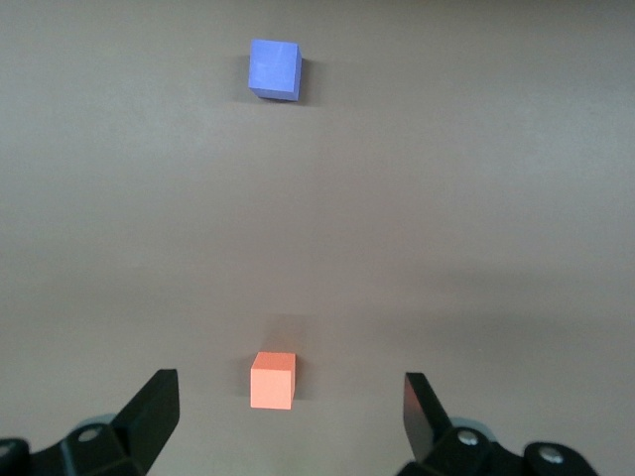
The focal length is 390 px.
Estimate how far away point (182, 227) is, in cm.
58.9
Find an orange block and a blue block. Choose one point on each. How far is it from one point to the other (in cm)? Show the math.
Orange block: at (274, 367), depth ≈ 57.2 cm
Blue block: at (276, 59), depth ≈ 48.9 cm
Gap in the image plane ≈ 42.1 cm
Depth gap = 57.2 − 48.9 = 8.3 cm
Straight-line distance = √(gap in the image plane² + depth gap²) = √(42.1² + 8.3²) = 42.9 cm
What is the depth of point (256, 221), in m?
0.584
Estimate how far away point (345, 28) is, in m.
0.535
